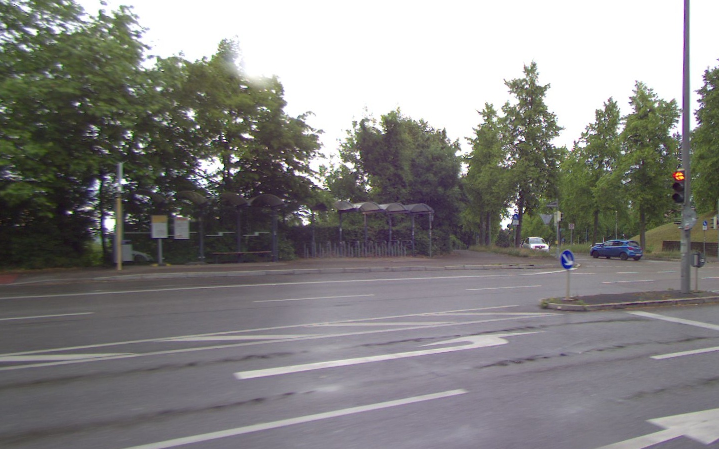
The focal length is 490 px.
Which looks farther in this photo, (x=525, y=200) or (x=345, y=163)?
(x=525, y=200)

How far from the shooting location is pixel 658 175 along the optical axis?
3639cm

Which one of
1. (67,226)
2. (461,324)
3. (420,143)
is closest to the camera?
(461,324)

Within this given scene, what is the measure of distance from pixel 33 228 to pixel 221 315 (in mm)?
13183

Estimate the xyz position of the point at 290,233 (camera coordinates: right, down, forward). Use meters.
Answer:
(-3.40, 0.43, 25.14)

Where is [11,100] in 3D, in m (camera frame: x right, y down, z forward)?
(-11.01, -3.79, 16.99)

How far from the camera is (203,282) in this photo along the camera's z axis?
45.7 feet

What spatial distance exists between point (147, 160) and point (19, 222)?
14.8 ft

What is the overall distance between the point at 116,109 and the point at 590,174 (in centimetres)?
4070

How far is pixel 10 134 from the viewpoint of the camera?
642 inches

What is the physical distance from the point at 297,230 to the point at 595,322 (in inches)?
742

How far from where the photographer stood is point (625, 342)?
660cm

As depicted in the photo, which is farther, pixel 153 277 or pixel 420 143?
pixel 420 143

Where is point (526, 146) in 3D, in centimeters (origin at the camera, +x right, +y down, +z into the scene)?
(1151, -513, 3308)

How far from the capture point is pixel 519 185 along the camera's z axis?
34251 mm

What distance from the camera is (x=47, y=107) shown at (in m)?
18.2

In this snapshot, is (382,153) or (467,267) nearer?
(467,267)

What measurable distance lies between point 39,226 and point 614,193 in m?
37.1

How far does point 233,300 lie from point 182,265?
7.99 m

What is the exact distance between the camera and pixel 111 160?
1788cm

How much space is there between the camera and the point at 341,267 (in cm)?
1914

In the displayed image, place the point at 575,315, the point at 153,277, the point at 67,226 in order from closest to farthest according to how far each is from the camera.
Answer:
the point at 575,315
the point at 153,277
the point at 67,226

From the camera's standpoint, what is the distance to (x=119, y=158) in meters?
18.7
